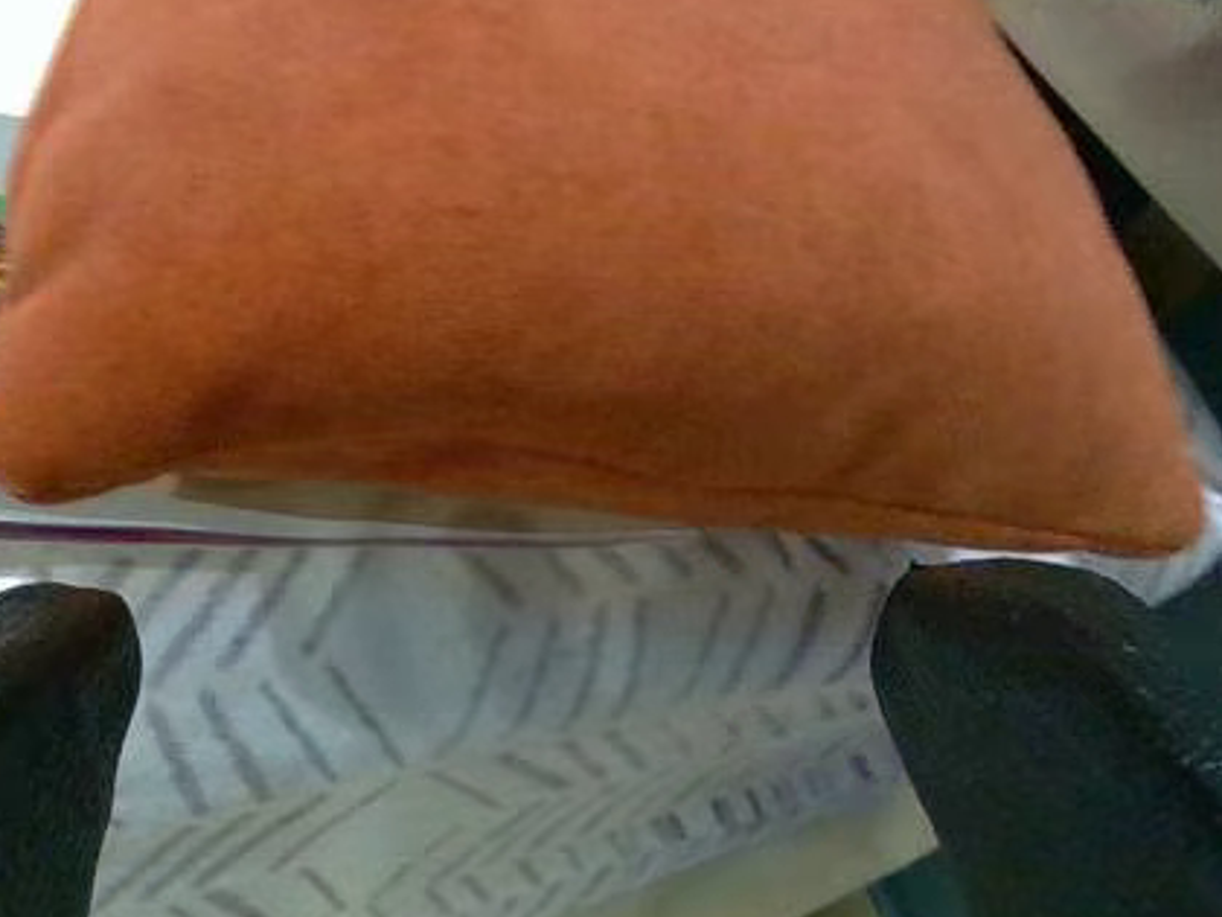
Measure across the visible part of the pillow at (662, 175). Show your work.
True size ≈ 20.8 cm
Endpoints: (21, 144), (1090, 196)
Size in pixels = sqrt((1090 - 21)^2 + (196 - 144)^2) = 1070 px
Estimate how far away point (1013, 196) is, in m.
0.220
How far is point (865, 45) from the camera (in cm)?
22.0
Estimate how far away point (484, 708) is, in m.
0.274
